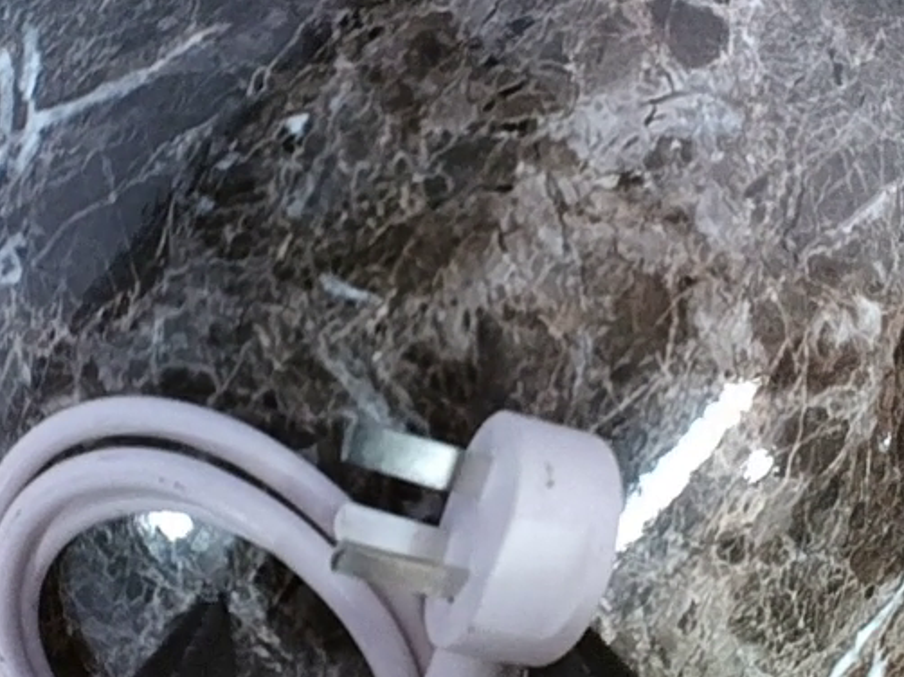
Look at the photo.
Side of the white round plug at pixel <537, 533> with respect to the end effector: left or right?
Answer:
Right.
